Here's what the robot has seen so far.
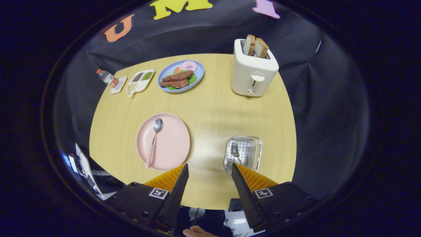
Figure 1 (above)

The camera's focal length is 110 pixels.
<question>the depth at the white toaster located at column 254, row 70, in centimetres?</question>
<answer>23.6 centimetres from the camera.</answer>
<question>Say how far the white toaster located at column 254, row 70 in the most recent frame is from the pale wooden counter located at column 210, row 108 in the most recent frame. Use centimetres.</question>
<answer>Estimated: 20.2 centimetres.</answer>
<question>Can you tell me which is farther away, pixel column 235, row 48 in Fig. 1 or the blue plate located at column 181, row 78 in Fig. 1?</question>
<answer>My answer is the blue plate located at column 181, row 78 in Fig. 1.</answer>
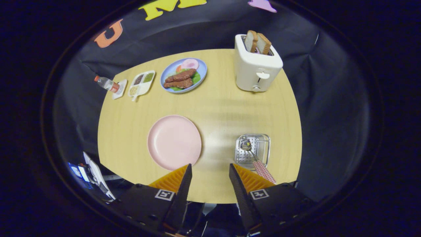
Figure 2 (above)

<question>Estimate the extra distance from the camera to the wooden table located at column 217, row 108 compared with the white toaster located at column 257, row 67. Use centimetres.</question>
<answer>Around 14.3 centimetres, I think.</answer>
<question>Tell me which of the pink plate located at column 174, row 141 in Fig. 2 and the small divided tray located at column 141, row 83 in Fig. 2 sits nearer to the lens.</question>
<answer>The pink plate, it seems.</answer>
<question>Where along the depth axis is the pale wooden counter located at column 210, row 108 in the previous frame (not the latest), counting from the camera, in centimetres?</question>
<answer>I'd say 36.5 centimetres.</answer>
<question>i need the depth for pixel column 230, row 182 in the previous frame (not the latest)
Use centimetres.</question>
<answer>About 27.6 centimetres from the camera.</answer>
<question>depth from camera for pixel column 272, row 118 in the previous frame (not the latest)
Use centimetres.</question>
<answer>Maybe 34.0 centimetres.</answer>
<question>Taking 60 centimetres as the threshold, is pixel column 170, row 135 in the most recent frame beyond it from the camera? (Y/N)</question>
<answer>N</answer>
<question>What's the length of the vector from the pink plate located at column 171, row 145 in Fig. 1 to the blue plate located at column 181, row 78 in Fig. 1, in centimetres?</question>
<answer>approx 27.9 centimetres</answer>
